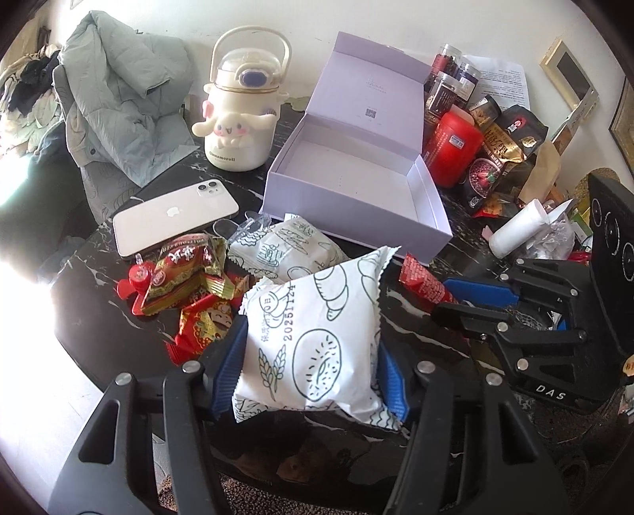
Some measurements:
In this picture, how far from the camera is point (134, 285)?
16.1 centimetres
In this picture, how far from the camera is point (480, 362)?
22.1 centimetres
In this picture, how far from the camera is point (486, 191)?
39.3 centimetres
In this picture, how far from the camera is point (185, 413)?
5.1 centimetres
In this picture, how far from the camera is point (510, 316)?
10.5 centimetres
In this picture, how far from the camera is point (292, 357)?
9.1 centimetres
